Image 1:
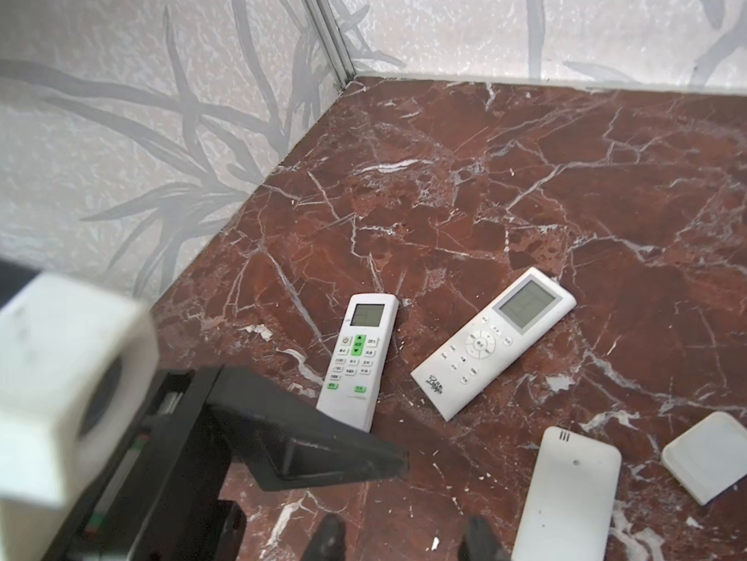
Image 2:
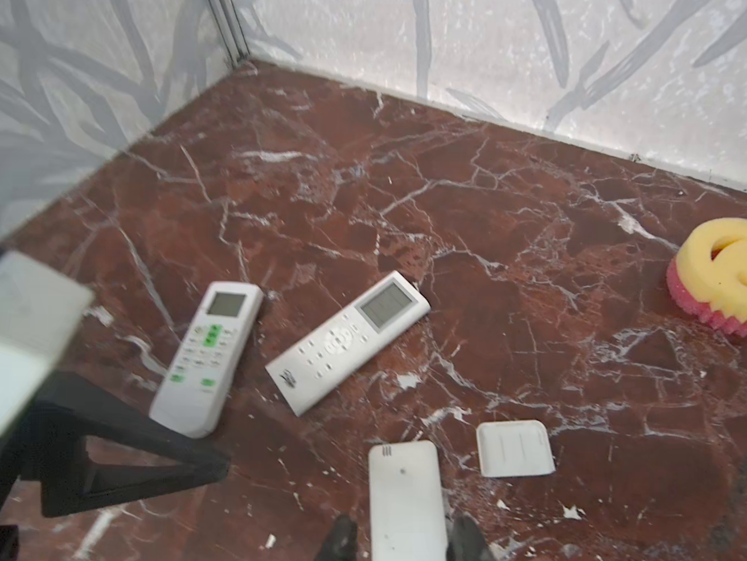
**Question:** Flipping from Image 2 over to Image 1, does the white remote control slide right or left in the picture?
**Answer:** right

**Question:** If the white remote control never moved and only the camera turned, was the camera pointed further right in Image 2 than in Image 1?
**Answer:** yes

